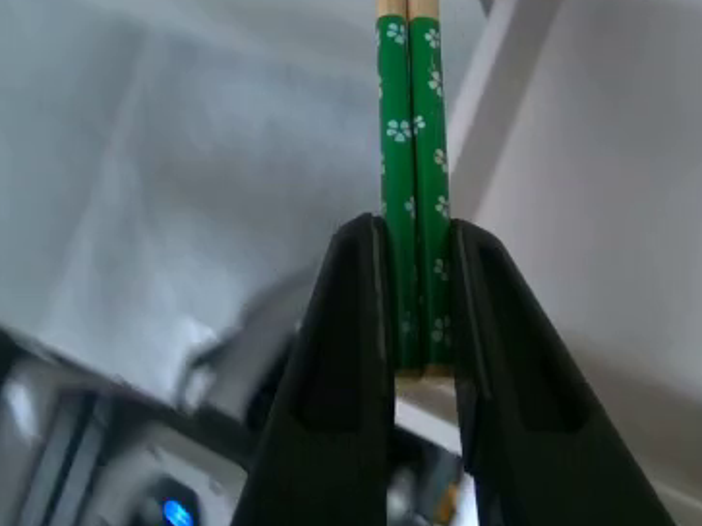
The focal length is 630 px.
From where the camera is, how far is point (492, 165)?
63.1 cm

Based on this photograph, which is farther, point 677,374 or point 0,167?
point 0,167

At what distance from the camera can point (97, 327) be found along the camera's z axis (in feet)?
4.47

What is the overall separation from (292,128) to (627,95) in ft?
2.17

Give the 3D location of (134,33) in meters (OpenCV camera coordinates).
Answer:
(-0.418, -0.444, 1.226)

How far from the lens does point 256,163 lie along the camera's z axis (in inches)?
46.29

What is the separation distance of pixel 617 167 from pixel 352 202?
0.54 metres

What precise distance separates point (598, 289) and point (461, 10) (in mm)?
295

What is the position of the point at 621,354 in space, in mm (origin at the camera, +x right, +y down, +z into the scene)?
(262, 89, 605)

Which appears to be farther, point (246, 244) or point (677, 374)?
point (246, 244)

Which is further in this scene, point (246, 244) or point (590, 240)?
point (246, 244)

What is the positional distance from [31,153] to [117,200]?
0.650 feet

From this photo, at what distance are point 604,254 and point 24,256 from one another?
1087 millimetres

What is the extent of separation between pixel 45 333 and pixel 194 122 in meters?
0.56

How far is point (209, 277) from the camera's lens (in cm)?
122.7

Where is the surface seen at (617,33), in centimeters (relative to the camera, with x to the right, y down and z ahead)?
(26.0, -22.3, 60.3)

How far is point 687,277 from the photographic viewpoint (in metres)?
0.58

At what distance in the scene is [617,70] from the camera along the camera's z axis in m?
0.60

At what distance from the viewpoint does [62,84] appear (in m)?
1.16

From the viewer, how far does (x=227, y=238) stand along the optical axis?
47.42 inches

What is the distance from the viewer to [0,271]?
1.22 meters
